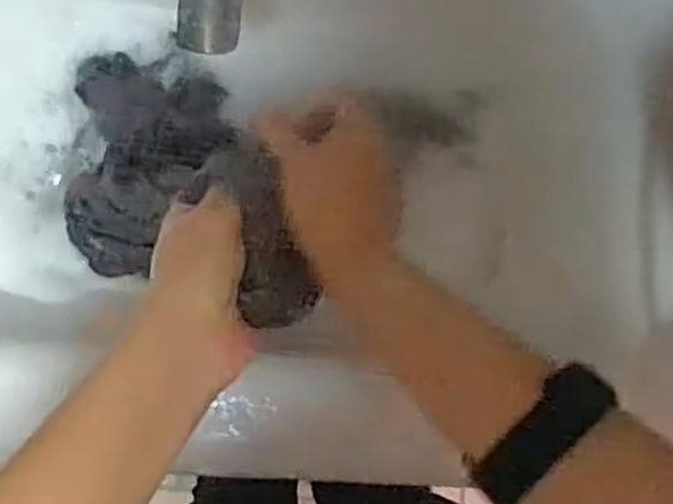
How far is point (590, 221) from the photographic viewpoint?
62.8 cm

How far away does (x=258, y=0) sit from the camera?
624 millimetres

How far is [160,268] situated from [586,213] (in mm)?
363

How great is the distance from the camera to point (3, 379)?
62.5 centimetres

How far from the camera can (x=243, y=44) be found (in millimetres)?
642

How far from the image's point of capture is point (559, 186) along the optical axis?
0.655 metres

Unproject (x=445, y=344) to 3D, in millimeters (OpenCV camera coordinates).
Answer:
(52, 42, 403)

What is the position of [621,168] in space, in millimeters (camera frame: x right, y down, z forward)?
(212, -65, 606)

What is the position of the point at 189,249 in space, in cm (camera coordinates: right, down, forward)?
(-7.3, -0.3, 40.2)

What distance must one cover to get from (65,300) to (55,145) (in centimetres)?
12.5

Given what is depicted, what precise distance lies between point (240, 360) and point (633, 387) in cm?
30.9

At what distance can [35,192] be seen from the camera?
64.8 centimetres

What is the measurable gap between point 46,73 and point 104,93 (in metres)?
0.055

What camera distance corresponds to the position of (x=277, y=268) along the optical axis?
1.416ft

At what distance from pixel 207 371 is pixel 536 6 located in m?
0.408

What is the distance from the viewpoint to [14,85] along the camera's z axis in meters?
0.635

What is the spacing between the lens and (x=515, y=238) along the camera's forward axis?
684 millimetres

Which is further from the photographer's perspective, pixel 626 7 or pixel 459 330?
pixel 626 7

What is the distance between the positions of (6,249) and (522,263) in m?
0.415
